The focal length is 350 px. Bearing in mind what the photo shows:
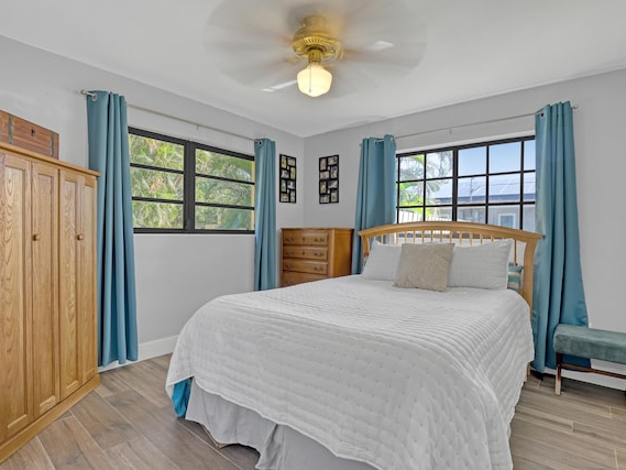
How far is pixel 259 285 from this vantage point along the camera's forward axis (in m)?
4.02

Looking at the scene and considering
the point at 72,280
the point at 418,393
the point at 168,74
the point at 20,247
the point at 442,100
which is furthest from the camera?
the point at 442,100

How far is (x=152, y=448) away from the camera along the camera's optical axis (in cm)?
181

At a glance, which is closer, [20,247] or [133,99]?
[20,247]

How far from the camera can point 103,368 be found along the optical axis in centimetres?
279

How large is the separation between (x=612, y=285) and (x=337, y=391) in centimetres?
262

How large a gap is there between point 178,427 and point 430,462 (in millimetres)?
1513

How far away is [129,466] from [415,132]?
11.8 feet

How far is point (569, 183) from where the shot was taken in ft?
9.23

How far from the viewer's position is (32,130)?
2.06m

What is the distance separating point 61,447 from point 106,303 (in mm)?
1085

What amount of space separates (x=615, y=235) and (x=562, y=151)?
0.75 meters

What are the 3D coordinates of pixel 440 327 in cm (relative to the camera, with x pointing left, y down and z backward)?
(-55, 40, -154)

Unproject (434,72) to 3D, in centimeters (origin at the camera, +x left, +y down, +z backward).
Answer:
(-94, -127, -276)

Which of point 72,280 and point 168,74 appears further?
point 168,74

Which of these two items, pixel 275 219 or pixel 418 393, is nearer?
pixel 418 393

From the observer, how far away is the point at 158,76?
9.51 feet

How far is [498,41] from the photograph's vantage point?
2313 millimetres

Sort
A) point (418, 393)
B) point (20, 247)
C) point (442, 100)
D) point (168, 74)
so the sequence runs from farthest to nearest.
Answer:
point (442, 100), point (168, 74), point (20, 247), point (418, 393)

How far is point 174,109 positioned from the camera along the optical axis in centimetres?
327

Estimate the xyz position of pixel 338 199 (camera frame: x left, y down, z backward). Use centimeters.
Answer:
(-31, -44, -435)

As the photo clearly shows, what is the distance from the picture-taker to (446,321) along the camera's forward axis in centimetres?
165

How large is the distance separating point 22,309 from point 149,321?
134 centimetres
